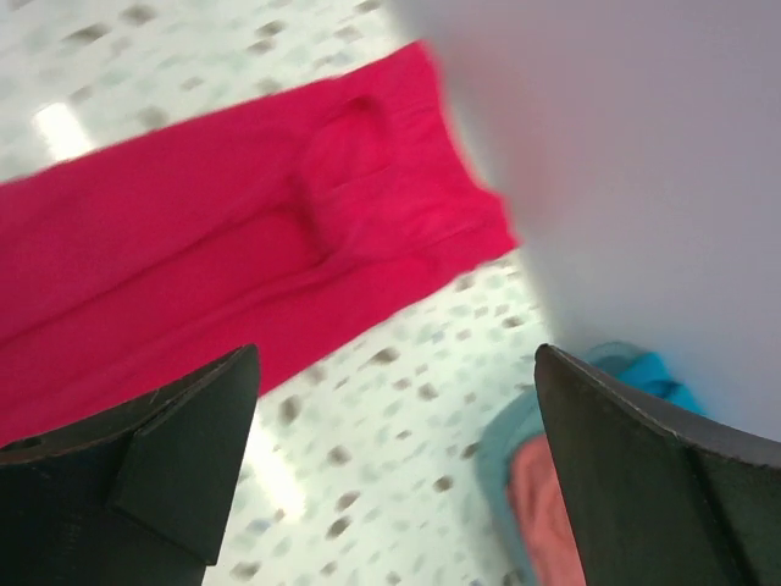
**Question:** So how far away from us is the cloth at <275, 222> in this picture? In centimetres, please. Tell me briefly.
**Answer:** Roughly 42.5 cm from the viewpoint.

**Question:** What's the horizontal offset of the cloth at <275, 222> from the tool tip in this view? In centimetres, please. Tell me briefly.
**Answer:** Approximately 11.0 cm left.

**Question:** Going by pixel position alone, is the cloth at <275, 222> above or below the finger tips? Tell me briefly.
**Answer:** The cloth at <275, 222> appears above the finger tips in the frame.

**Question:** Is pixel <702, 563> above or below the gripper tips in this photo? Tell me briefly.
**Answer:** Pixel <702, 563> appears below the gripper tips in the photo.

